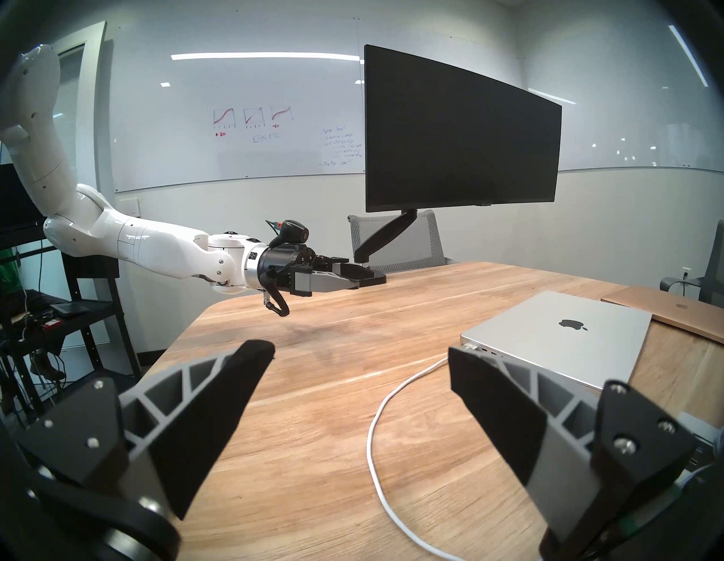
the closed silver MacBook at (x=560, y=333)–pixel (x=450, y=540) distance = 0.344 m.
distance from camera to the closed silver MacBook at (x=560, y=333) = 0.377 m.
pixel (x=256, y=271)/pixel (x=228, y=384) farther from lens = Pixel (x=256, y=271).
